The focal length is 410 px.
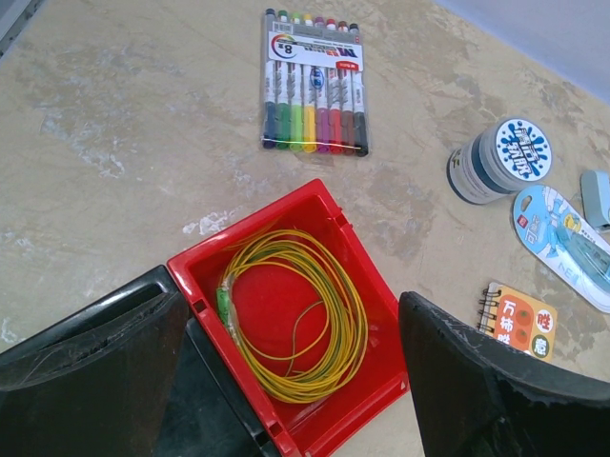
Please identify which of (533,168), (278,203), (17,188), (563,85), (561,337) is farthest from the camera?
(563,85)

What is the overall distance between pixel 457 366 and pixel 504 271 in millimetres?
358

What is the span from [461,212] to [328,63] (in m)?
0.20

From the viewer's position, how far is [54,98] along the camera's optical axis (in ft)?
1.10

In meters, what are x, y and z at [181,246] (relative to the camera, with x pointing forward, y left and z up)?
(0.335, 0.100, -0.014)

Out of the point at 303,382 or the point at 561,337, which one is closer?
the point at 303,382

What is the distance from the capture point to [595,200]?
1.422 ft

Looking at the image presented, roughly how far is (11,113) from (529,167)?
0.43 meters

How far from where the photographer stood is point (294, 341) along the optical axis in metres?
0.34

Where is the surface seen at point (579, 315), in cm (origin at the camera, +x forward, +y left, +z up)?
(41.7, -28.7, -9.1)

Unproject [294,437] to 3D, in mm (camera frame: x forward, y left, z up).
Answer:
(303, 7, -156)

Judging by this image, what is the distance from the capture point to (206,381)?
0.32 m

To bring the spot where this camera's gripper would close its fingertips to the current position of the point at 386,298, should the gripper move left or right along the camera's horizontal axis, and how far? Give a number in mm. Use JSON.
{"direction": "right", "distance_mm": 62}

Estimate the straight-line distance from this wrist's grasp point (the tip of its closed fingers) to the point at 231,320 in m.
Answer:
0.17

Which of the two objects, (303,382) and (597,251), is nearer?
(303,382)

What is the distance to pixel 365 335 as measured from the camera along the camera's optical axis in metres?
0.30

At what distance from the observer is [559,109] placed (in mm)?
471

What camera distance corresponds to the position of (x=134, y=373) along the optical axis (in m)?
0.10

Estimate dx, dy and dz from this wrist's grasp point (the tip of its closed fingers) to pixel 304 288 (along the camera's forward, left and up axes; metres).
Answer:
(0.200, -0.005, -0.024)

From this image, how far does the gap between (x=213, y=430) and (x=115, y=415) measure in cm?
24.2

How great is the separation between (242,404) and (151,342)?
153mm

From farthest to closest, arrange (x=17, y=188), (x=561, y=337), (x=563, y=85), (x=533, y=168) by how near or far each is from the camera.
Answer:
(x=563, y=85) → (x=561, y=337) → (x=533, y=168) → (x=17, y=188)

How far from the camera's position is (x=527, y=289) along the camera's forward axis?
1.339ft

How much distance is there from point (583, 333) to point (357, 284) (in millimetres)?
281

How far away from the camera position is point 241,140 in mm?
367

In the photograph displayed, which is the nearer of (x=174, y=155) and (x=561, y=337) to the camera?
(x=174, y=155)

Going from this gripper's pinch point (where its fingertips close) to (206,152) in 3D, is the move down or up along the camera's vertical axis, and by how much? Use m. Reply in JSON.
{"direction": "up", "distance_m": 0.092}
